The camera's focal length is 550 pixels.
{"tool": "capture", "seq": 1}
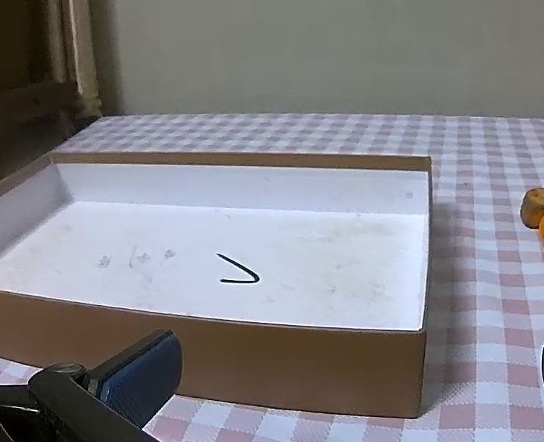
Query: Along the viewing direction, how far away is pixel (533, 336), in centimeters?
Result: That's 24.7 centimeters.
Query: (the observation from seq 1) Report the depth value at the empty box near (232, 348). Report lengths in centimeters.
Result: The depth is 21.9 centimeters.
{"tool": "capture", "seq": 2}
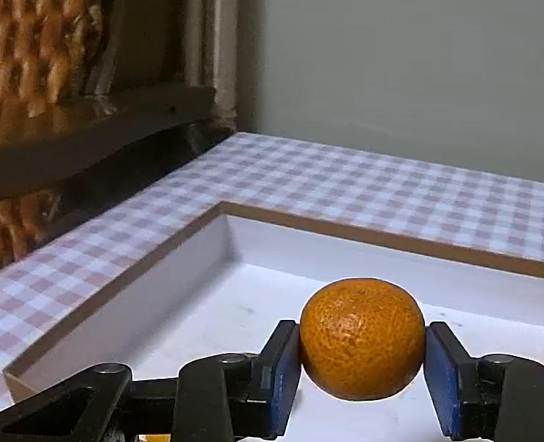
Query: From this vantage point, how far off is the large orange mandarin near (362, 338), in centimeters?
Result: The depth is 13.7 centimeters.
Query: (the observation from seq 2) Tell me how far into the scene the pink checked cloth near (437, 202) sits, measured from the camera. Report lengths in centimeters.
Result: About 50.5 centimeters.
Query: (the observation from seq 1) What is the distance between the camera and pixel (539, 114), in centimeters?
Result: It's 62.2 centimeters away.
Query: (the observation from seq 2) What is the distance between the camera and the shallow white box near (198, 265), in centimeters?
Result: The shallow white box near (198, 265) sits about 36.1 centimeters away.
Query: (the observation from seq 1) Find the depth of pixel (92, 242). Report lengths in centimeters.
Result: Around 39.5 centimeters.
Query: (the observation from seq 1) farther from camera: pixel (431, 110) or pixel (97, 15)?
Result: Pixel (97, 15), it's more distant.
